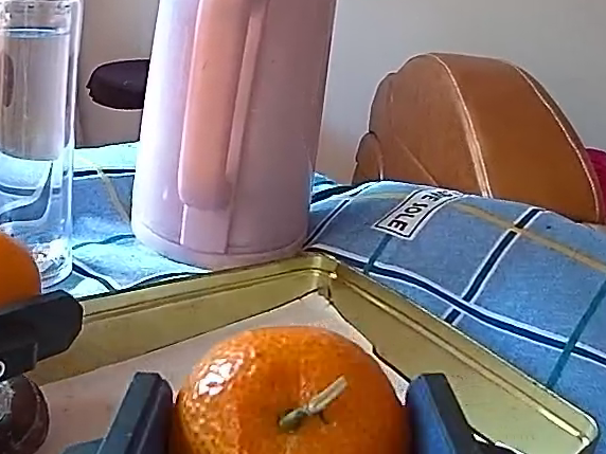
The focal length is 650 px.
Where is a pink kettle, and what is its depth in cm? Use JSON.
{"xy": [232, 116], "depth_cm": 37.1}
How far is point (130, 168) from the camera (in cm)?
54.9
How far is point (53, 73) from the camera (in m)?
0.361
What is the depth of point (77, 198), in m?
0.504
